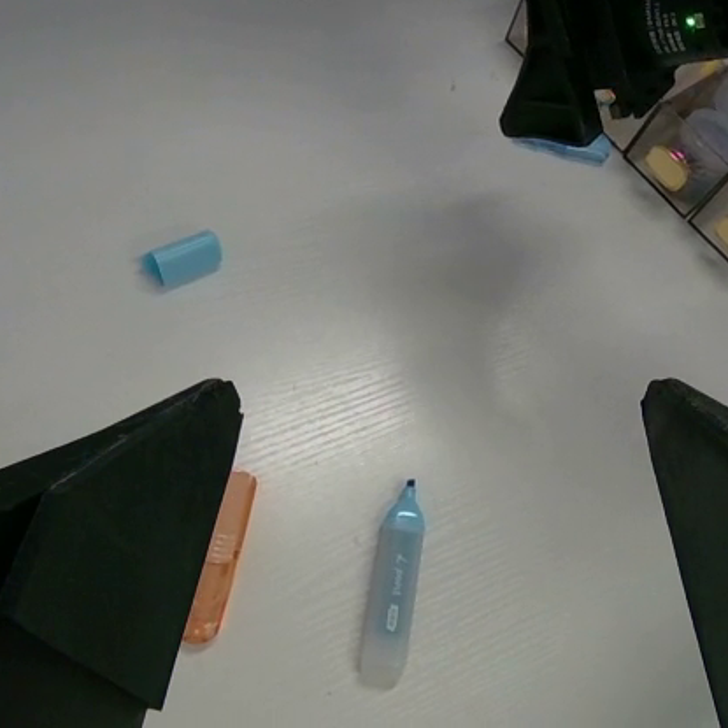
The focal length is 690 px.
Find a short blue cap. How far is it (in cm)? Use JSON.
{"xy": [190, 258], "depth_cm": 40.7}
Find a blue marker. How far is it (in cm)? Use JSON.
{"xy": [388, 621], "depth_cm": 34.9}
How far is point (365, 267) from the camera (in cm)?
46.0
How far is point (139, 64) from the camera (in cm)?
48.4
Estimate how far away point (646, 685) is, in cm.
38.4
